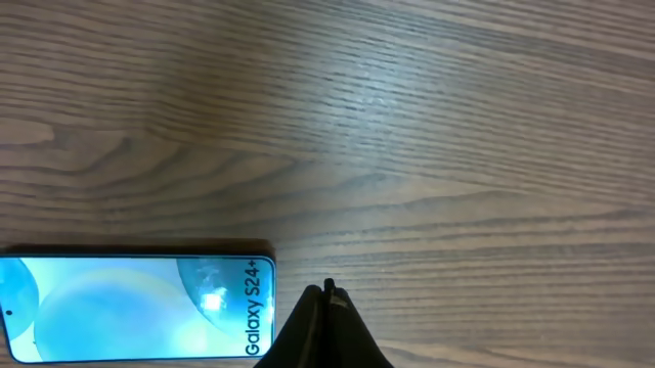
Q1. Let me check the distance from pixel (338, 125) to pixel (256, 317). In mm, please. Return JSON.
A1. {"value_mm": 129}

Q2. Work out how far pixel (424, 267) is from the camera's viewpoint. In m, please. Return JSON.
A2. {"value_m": 0.221}

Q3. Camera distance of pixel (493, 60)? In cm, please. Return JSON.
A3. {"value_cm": 19.1}

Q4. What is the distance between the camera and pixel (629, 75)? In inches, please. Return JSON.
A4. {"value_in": 7.9}

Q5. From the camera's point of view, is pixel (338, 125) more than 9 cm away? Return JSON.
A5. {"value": true}

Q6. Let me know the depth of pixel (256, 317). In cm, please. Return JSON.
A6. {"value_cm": 20.8}

